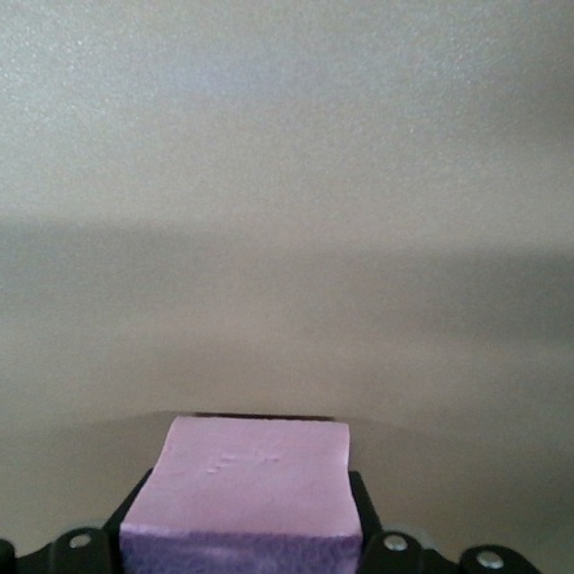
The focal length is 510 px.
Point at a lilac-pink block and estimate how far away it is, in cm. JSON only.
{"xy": [242, 535], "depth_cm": 11.5}
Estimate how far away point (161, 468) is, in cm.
14.0
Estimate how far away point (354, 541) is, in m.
0.117
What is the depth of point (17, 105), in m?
0.152
